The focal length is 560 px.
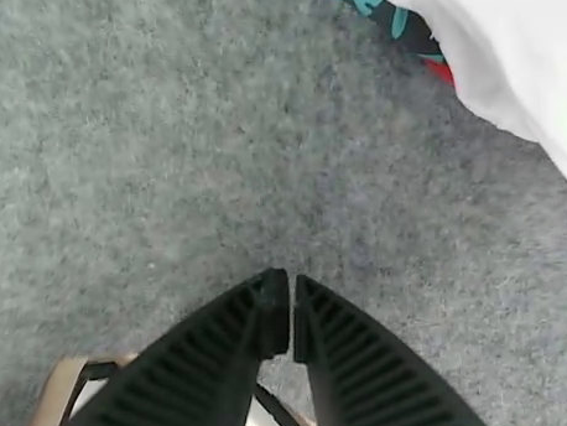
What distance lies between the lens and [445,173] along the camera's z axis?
0.739 ft

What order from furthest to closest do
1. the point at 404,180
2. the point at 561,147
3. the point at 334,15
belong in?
1. the point at 404,180
2. the point at 334,15
3. the point at 561,147

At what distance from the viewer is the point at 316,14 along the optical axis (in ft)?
0.675

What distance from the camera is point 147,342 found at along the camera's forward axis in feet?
0.839

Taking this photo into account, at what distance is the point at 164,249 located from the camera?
0.791 feet

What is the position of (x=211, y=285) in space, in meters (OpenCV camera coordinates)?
(-0.031, 0.031, 0.246)

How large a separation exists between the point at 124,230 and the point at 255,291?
13.0 cm

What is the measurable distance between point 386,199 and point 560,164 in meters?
0.079

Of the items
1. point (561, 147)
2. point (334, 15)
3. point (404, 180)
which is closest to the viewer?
point (561, 147)

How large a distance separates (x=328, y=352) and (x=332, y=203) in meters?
0.129

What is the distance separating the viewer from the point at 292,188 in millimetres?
230

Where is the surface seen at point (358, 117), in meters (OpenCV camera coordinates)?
(0.030, -0.038, 0.219)

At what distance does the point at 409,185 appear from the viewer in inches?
8.94

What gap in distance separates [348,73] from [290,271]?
0.088 meters

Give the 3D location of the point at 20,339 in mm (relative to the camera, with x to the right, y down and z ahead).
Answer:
(-115, 56, 258)

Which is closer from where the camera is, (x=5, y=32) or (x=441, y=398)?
(x=441, y=398)

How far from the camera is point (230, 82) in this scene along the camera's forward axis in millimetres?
216

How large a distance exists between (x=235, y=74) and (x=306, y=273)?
0.089 m

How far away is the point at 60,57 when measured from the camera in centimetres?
21.5

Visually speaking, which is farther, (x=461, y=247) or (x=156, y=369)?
(x=461, y=247)

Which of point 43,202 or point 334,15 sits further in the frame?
point 43,202

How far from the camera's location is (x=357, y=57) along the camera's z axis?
0.691ft

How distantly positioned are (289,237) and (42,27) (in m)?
0.123
